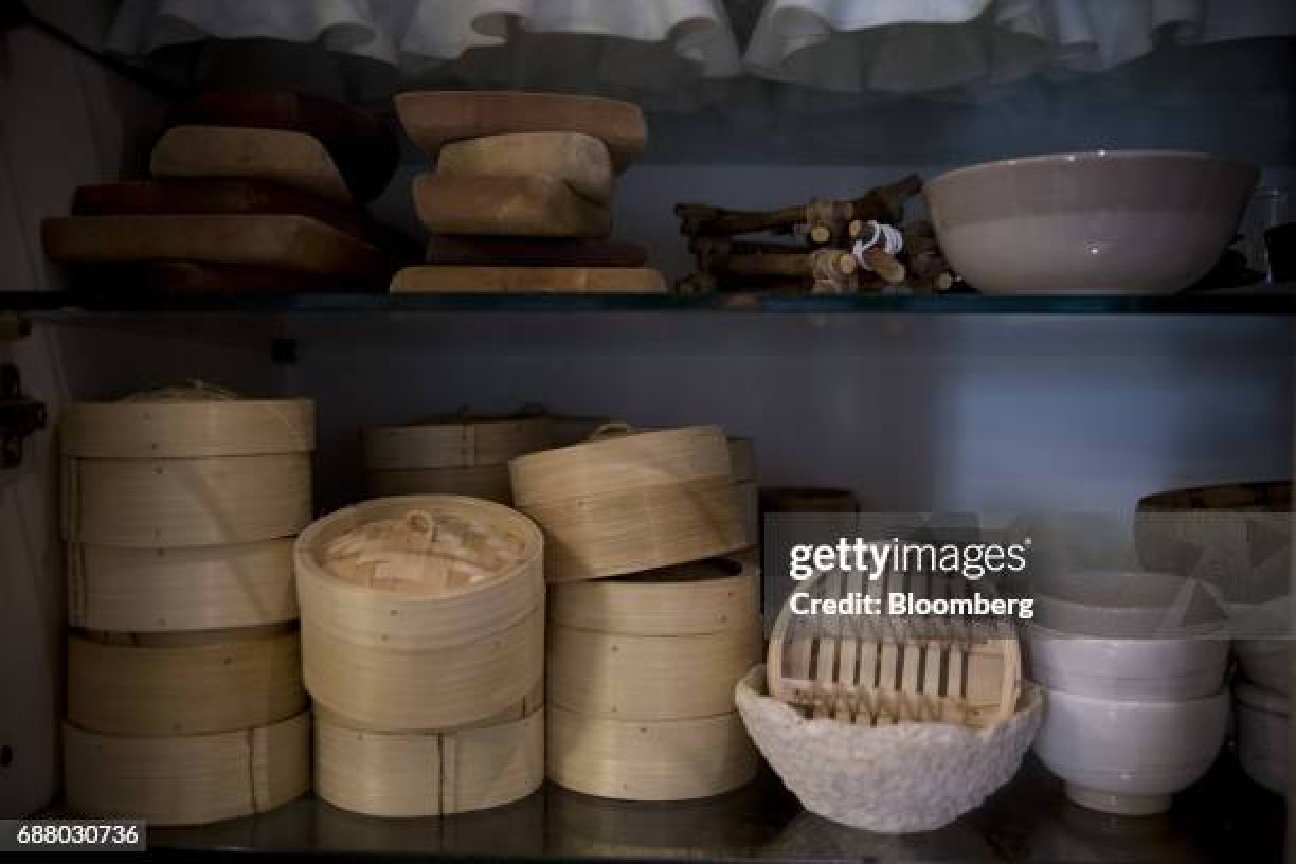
Width of the stacked bamboo steamer at pixel (185, 606) please. A rough figure will do. Tell me briefly.
About 14 centimeters, judging by the image.
How long is the bundle of wooden sticks please? A rough figure will do. Tell me briefly.
Best guess, 17 centimeters.
Which spans more at its longest, the wooden plate at pixel (212, 242) or the bamboo steamer lid at pixel (187, 424)? Tell me briefly.
It'd be the wooden plate.
I'd like the real length of the stacked bamboo steamer at pixel (185, 606), please. A rough figure will do. Tell me briefly.
close to 27 centimeters
